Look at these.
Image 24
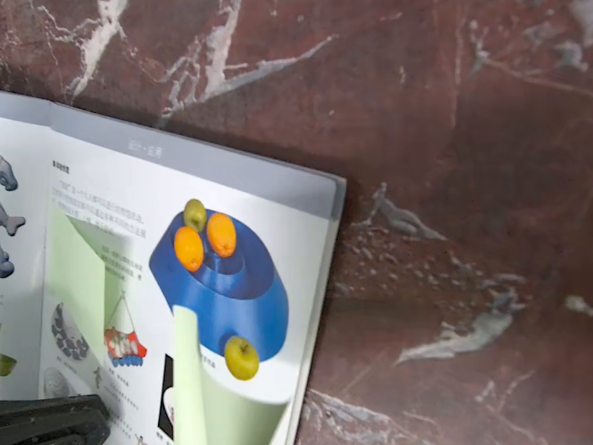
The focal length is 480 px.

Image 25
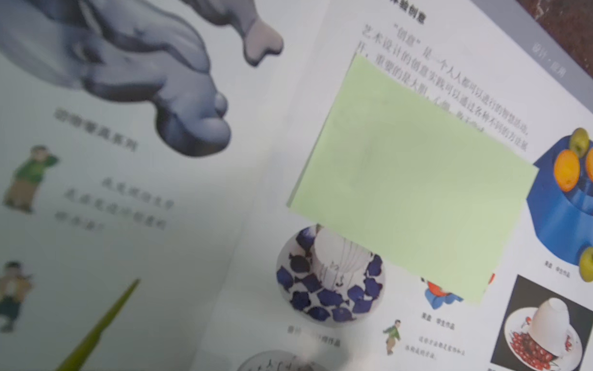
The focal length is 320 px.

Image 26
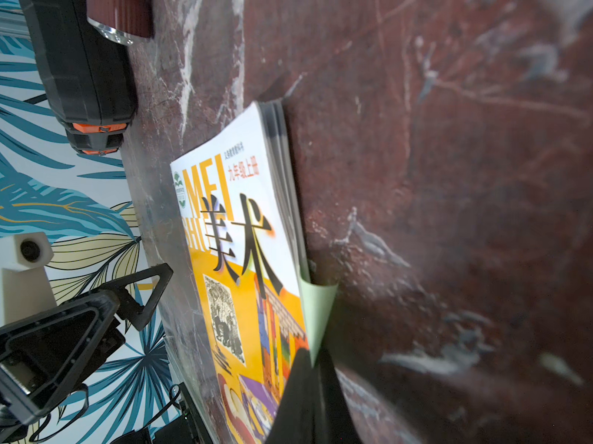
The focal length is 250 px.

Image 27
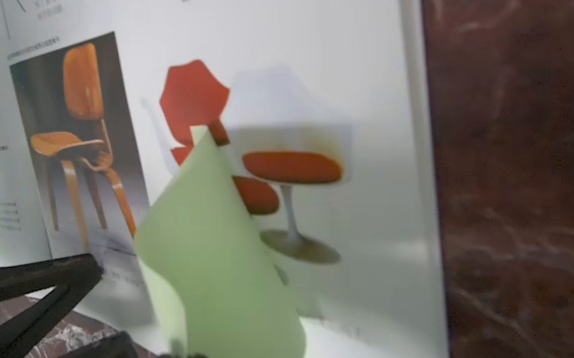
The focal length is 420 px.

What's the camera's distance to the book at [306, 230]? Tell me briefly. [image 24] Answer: 161 mm from the camera.
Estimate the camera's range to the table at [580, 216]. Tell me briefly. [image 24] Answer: That's 122 mm.
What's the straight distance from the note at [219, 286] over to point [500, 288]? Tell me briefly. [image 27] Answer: Best guess: 57 mm.
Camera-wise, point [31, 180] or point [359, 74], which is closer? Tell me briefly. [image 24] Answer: Point [359, 74] is closest.
